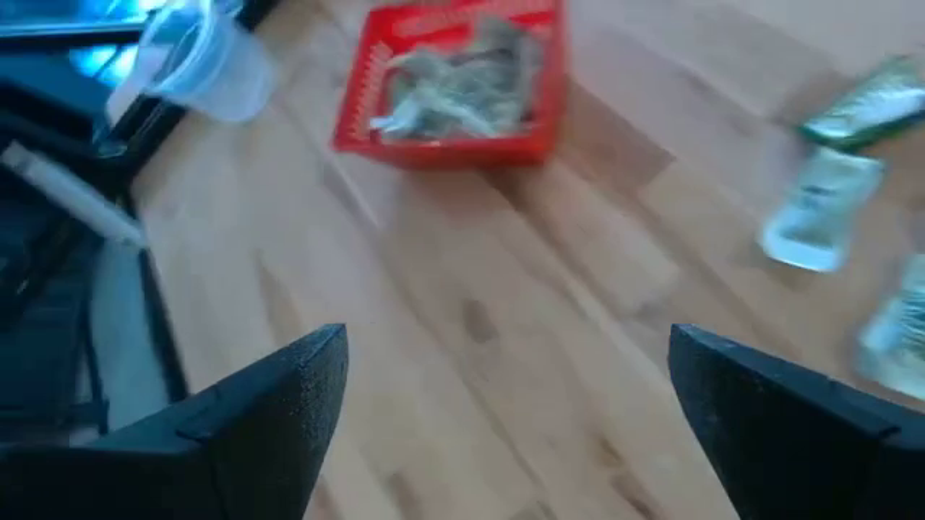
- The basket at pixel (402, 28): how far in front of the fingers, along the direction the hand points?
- 28.4 centimeters or so.
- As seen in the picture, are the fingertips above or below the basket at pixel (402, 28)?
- In the picture, the fingertips are below the basket at pixel (402, 28).
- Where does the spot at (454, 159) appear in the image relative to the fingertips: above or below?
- The spot at (454, 159) appears above the fingertips in the image.
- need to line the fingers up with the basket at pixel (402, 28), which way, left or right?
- For the basket at pixel (402, 28), it's left.
